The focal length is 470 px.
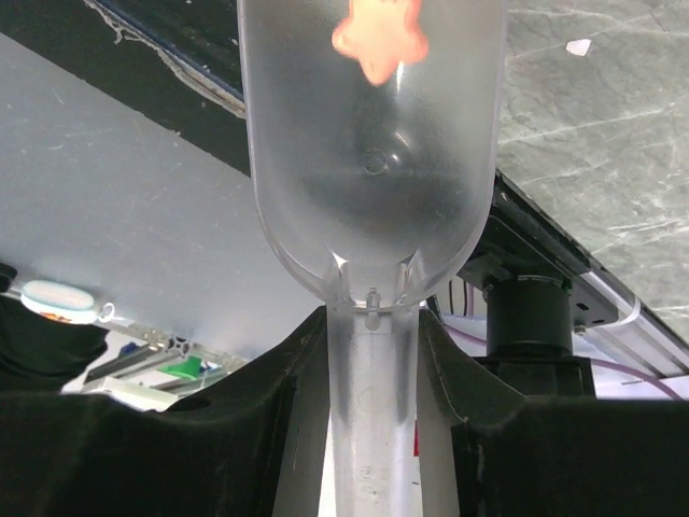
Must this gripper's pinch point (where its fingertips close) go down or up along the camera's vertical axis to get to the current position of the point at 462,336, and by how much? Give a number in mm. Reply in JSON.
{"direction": "down", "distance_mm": 64}

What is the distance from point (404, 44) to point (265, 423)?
0.267ft

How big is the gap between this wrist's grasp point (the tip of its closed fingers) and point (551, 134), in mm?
157

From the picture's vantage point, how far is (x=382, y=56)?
0.333ft

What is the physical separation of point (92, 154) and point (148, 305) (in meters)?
0.27

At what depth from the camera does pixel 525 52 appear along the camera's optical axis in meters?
0.20

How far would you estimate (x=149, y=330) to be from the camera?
637 millimetres

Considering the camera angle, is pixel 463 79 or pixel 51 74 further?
pixel 51 74

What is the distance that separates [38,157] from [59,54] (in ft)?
0.36

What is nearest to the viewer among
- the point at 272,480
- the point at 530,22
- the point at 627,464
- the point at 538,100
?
the point at 627,464

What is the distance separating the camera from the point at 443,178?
0.11 meters

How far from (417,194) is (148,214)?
0.31 meters

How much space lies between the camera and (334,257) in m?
0.11

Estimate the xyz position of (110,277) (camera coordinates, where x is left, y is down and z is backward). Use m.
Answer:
(0.234, 0.019, -0.496)

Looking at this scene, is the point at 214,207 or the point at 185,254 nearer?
the point at 214,207

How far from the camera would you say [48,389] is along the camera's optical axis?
2.819 feet

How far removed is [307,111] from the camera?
10.7cm

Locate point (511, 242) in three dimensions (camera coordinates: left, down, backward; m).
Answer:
(-0.119, -0.011, -0.321)

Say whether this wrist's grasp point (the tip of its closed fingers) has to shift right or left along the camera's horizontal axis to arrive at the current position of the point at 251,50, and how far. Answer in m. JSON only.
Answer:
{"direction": "left", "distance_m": 0.031}

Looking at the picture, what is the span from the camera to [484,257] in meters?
0.34

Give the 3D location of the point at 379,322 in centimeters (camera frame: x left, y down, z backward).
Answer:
(-0.9, 1.6, -11.8)

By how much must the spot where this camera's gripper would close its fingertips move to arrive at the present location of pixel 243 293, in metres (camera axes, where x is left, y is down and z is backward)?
(0.109, 0.017, -0.331)

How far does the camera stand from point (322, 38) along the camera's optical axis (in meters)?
0.10

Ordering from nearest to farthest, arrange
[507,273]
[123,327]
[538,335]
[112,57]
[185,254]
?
1. [112,57]
2. [538,335]
3. [507,273]
4. [185,254]
5. [123,327]

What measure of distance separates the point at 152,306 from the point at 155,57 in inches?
14.77

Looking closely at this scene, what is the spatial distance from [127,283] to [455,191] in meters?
0.47

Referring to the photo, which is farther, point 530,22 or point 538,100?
point 538,100
